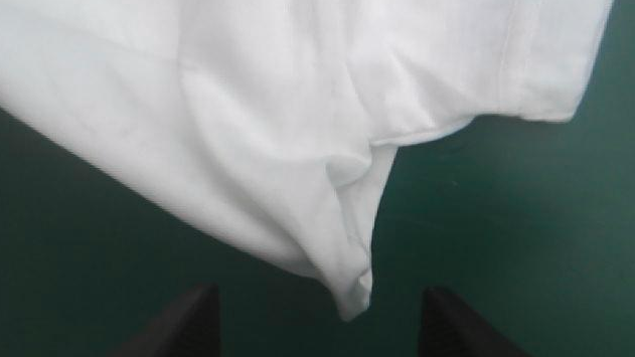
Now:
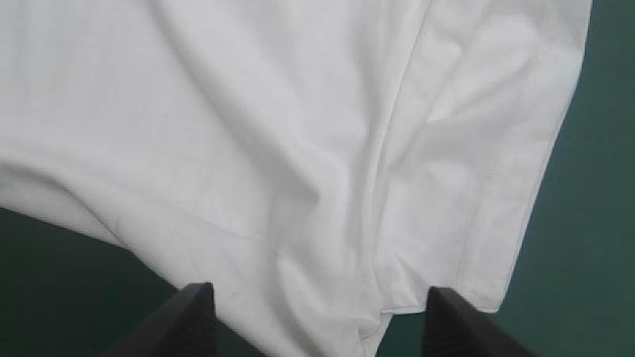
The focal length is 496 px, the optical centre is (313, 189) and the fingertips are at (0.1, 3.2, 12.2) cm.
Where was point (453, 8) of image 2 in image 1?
out of view
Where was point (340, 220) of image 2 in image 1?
out of view
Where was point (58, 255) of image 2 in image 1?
out of view
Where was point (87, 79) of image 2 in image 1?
out of view
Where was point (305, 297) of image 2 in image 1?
[238, 131]
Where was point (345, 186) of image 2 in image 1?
out of view
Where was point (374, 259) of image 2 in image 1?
[350, 54]
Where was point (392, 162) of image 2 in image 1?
out of view
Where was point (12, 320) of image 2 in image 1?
out of view
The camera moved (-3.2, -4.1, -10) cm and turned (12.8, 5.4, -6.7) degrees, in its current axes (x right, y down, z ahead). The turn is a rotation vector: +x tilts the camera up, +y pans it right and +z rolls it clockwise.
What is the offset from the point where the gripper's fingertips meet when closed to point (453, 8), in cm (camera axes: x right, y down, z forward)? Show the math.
Match in image 1: out of view, so can't triangulate
Depth ≈ 25.1 cm
Right of the camera = (x − centre x) × depth / focal length = (453 − 313) × 25.1 / 496 = 7.1 cm
Down from the camera = (y − centre y) × depth / focal length = (8 − 189) × 25.1 / 496 = -9.2 cm
Offset = (right, down, depth) − fingertips = (7.1, -9.2, 25.1) − (0.1, 3.2, 12.2) = (7.0, -12.4, 12.9) cm
Between the fingers? no
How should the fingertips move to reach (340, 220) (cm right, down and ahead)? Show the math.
Match in image 1: out of view, so can't triangulate
Depth ≈ 24.9 cm
Right of the camera = (x − centre x) × depth / focal length = (340 − 313) × 24.9 / 496 = 1.4 cm
Down from the camera = (y − centre y) × depth / focal length = (220 − 189) × 24.9 / 496 = 1.6 cm
Offset = (right, down, depth) − fingertips = (1.4, 1.6, 24.9) − (0.1, 3.2, 12.2) = (1.3, -1.6, 12.7) cm
Between the fingers? no
